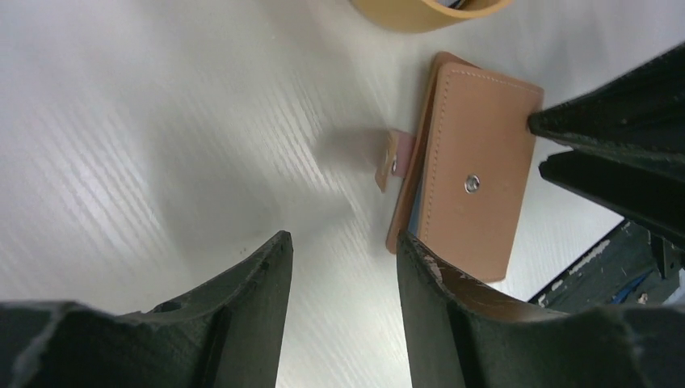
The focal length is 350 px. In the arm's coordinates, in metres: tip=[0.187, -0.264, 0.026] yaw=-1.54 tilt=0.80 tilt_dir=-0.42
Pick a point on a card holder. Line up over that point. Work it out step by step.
Card holder: at (462, 190)
Going straight down, the gripper lands at: (327, 227)
Gap right in the picture ≈ 0.060 m
Gap up in the picture ≈ 0.017 m
Picture right, in the arm's axes = (cos(yaw), sin(yaw)) = (cos(-1.54), sin(-1.54)) = (0.031, -1.000)
Picture up, in the arm's axes = (-sin(yaw), cos(yaw)) = (1.000, 0.031)
Move = gap right × picture right + gap up × picture up = 0.060 × (0.031, -1.000) + 0.017 × (1.000, 0.031) = (0.019, -0.059) m
Goal = tip + move = (0.187, -0.264) + (0.019, -0.059) = (0.206, -0.323) m
Length of the move = √(0.019² + (-0.059)²) = 0.062 m
Already lined up (within 0.02 m)? 0.062 ≥ 0.02, so no
